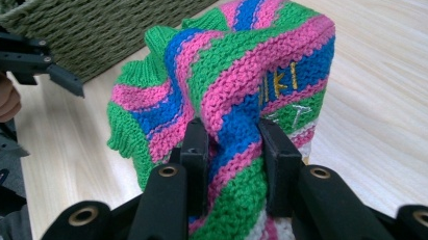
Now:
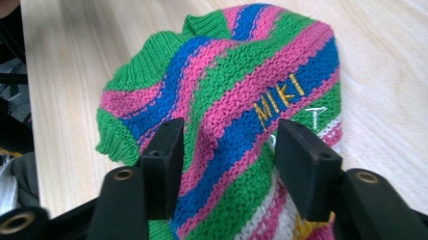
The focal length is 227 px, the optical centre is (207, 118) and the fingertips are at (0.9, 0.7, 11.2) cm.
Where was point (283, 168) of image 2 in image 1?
[172, 199]
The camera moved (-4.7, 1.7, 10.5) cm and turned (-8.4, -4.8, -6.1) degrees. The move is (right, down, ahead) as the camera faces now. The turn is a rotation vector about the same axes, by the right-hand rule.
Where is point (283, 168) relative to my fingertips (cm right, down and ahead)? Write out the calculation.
Match in image 1: (172, 199)
Lens distortion: small
Without the rotation = (172, 199) rotated by (8.4, 4.8, 6.1) degrees = (186, 160)
Parallax in x = 186 - 283 = -97 px
Pixels from centre = 186 - 207 = -21 px
Depth = (focal length × move right - pixels from centre × move ahead) / parallax = (227 × (-4.7) - (-21) × 10.5) / (-97) = (-1066.9 - (-220.5)) / (-97) = -846.4 / (-97) = 8.7 cm
Right of the camera = (x - centre x) × depth / focal length = (283 - 207) × 8.7 / 227 = 2.9 cm
Down from the camera = (y - centre y) × depth / focal length = (168 - 118) × 8.7 / 227 = 1.9 cm
From the fingertips = (right, down, depth) - fingertips = (2.9, 1.9, 8.7) - (0.9, 0.7, 11.2) = (2.0, 1.2, -2.5) cm
Between the fingers? maybe
